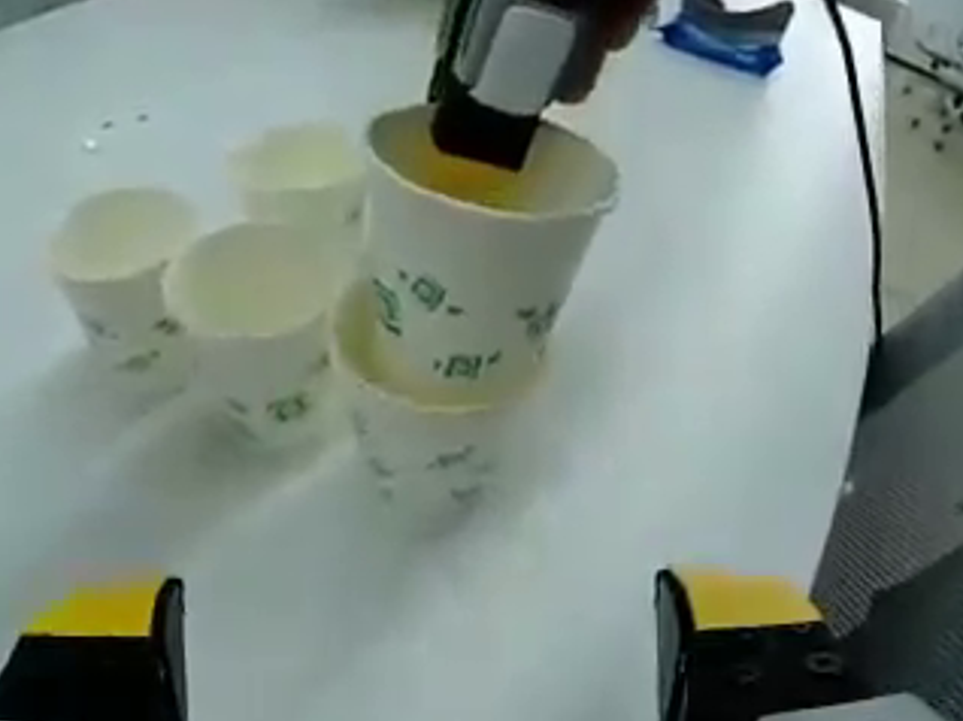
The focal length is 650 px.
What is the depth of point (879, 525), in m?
0.336
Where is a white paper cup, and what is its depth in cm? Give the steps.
Location: (467, 277)
Opposite edges: (364, 249), (582, 255)
Span in the image = sqrt((582 - 364)^2 + (255 - 249)^2) = 218 px
Physical span: about 6.1 cm
Distance = focal length * physical span / span in the image = 650 * 6.1 / 218 = 18.2 cm
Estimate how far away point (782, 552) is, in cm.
23.6
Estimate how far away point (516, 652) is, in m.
0.208
